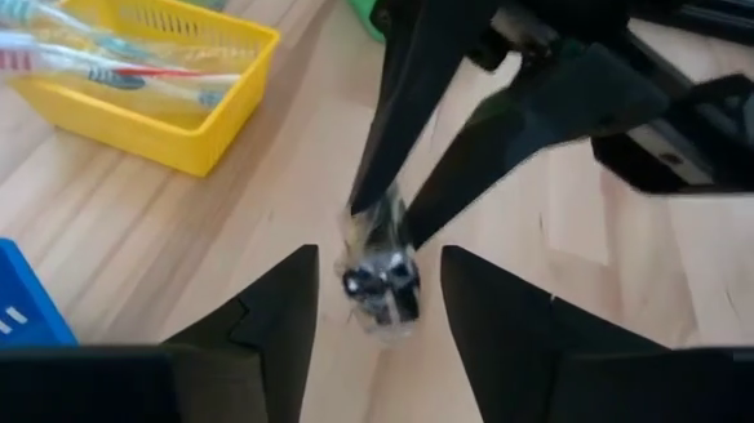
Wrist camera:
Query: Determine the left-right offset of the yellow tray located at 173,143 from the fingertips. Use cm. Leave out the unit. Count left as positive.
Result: +11.1
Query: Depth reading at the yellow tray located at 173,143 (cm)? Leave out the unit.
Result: 24.5
